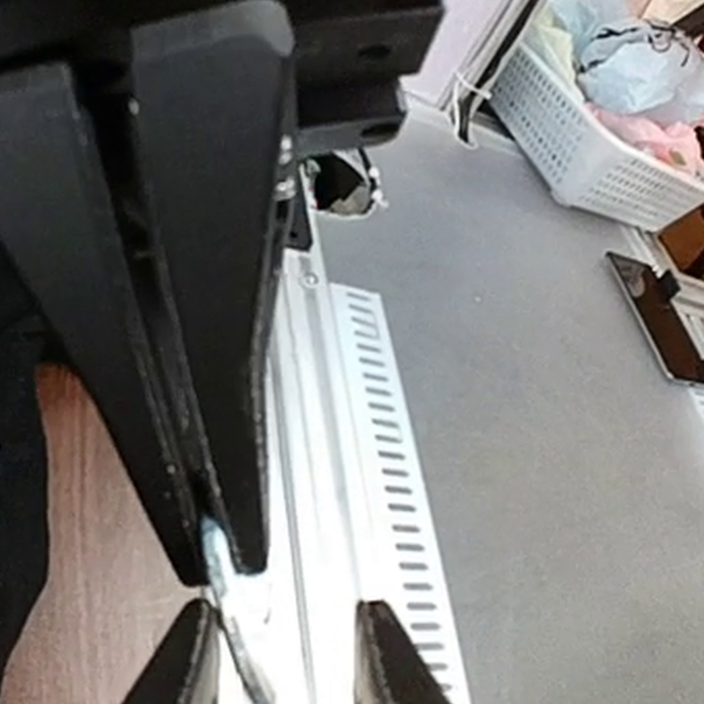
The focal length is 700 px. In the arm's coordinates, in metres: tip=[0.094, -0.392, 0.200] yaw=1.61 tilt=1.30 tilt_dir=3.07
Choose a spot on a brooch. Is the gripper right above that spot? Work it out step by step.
Brooch: pixel (241, 632)
Spot straight below the gripper: below the picture
Gap right in the picture ≈ -0.007 m
Gap up in the picture ≈ -0.001 m
Picture right, in the arm's axes = (cos(yaw), sin(yaw)) = (cos(1.61), sin(1.61)) = (-0.039, 0.999)
Picture up, in the arm's axes = (-sin(yaw), cos(yaw)) = (-0.999, -0.039)
Move = gap right * picture right + gap up * picture up = -0.007 * (-0.039, 0.999) + (-0.001) * (-0.999, -0.039) = (0.001, -0.007) m
Target = tip + move = (0.094, -0.392) + (0.001, -0.007) = (0.095, -0.399) m
Distance to move = sqrt(0.001^2 + (-0.007)^2) = 0.007 m
Lined up (within 0.02 m)? 0.007 < 0.02, so yes
